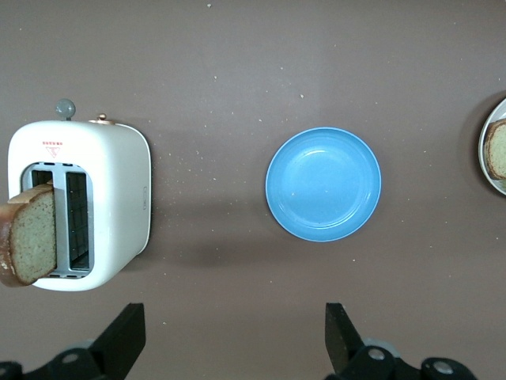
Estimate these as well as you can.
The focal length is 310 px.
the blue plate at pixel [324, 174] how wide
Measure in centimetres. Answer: Probably around 19.7 cm.
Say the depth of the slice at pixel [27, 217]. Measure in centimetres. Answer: The camera is 33.7 cm from the slice at pixel [27, 217].
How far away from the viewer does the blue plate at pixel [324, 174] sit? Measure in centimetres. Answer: The blue plate at pixel [324, 174] sits about 53.7 cm away.
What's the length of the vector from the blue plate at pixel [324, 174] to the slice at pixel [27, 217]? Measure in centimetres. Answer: Around 42.8 cm, point to point.
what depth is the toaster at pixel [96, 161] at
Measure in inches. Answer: It's roughly 14.7 in from the lens.
